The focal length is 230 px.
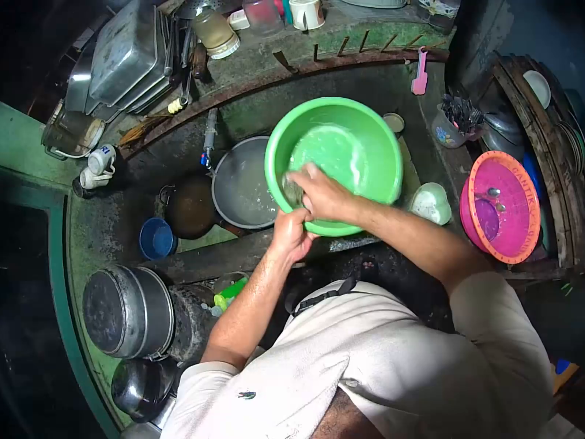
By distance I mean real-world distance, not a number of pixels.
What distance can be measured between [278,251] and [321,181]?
5.91 inches

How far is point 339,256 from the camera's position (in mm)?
1467

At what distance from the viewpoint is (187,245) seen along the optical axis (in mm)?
1093

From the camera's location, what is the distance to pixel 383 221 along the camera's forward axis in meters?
0.35

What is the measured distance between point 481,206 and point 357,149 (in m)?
0.50

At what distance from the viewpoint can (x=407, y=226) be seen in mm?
328

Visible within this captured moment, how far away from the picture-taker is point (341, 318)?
31.3 centimetres

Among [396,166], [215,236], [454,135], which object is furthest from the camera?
[215,236]

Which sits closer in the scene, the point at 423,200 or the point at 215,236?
the point at 423,200

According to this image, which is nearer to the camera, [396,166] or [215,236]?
[396,166]

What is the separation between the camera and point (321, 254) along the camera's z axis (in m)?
1.46

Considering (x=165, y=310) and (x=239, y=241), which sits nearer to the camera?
(x=165, y=310)

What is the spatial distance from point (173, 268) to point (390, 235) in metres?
0.86

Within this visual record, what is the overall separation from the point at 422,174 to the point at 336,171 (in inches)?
22.30

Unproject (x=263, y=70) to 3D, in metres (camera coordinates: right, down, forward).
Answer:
(-0.094, -0.441, 0.558)

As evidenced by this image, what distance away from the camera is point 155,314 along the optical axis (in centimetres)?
61.1

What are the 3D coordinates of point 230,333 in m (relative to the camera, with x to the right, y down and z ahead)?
(-0.110, 0.194, 0.344)

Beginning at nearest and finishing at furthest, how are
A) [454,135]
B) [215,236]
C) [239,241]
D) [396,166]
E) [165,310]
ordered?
[396,166], [454,135], [165,310], [239,241], [215,236]

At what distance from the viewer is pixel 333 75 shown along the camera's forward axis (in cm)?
63.3

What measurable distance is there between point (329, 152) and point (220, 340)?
0.45 metres

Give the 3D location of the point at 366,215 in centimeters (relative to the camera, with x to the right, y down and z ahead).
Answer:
(12.7, -0.7, 37.3)

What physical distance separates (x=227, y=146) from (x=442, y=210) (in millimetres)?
872

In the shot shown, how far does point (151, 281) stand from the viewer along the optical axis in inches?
26.71
